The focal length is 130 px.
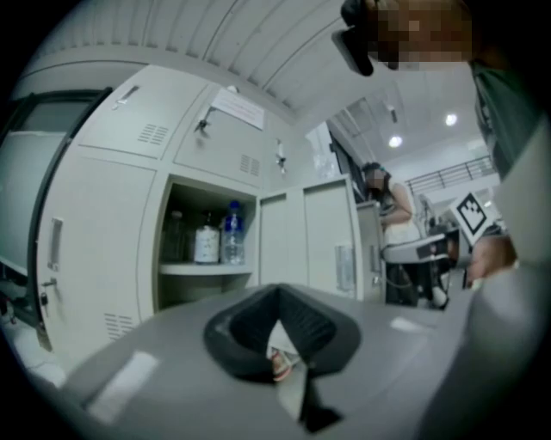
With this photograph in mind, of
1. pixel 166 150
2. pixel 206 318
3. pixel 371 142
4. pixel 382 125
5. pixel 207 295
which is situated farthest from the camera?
pixel 371 142

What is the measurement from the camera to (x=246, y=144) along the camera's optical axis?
391mm

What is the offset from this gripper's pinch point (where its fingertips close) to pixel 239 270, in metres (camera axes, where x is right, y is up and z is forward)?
(-0.114, -0.088, 0.238)

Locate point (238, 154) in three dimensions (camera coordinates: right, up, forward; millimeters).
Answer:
(-118, 205, 366)

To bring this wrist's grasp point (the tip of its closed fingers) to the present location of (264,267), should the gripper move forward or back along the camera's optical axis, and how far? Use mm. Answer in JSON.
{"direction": "forward", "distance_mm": 229}

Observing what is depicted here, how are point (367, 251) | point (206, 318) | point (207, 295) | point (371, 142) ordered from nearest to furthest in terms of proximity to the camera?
point (206, 318)
point (367, 251)
point (207, 295)
point (371, 142)

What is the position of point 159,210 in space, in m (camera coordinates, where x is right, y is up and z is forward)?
(-0.249, 0.022, 0.220)

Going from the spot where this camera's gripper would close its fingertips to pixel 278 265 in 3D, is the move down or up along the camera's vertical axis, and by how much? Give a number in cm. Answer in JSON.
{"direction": "down", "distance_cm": 6.1}

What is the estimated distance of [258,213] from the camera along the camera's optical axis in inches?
14.57

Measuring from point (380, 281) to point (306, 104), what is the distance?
5.298 feet

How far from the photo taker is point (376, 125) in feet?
10.921

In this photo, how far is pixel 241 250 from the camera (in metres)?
0.435

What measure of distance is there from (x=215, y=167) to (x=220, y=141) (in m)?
0.096

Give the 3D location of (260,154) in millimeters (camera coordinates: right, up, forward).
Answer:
(-59, 231, 421)

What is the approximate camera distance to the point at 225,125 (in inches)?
13.81

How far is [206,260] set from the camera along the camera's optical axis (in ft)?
1.097

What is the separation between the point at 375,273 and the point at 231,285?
51.3 cm

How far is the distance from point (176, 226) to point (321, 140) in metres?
2.203

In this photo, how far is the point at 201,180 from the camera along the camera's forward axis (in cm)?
28.6

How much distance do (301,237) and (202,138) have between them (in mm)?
377

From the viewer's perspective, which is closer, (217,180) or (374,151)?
(217,180)

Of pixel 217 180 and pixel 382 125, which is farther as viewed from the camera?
pixel 382 125

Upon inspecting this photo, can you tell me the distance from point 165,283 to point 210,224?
29.0 centimetres

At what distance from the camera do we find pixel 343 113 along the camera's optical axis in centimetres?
303.5

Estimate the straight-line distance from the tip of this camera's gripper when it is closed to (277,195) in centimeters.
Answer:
27.3

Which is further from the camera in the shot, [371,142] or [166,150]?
[371,142]

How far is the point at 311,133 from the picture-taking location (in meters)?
1.665
